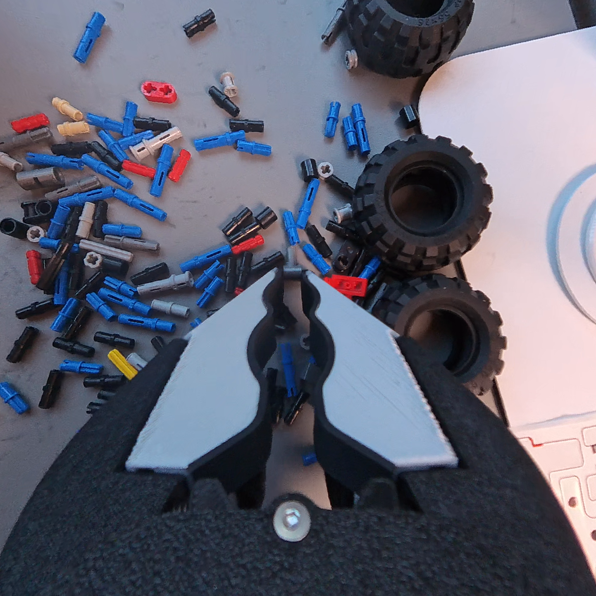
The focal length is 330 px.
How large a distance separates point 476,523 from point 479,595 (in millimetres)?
12

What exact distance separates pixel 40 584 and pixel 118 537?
0.47 inches

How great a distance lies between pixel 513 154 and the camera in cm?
16.3

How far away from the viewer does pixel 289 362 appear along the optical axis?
0.146 m

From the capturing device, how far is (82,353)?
0.144 m

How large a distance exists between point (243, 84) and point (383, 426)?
0.168m

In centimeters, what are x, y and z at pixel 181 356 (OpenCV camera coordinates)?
(-3.1, 1.6, 8.8)

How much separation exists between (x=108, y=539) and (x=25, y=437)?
0.426ft

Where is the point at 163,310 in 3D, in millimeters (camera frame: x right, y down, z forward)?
(-60, 6, 148)

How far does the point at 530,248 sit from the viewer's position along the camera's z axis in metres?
0.159

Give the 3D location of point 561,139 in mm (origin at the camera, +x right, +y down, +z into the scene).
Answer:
(127, -76, 165)

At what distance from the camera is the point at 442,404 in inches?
2.97

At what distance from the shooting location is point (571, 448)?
0.148m

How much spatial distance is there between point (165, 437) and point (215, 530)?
0.080 feet

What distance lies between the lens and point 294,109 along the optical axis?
16.5cm

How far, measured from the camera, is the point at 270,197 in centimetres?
16.0

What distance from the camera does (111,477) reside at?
0.197 feet
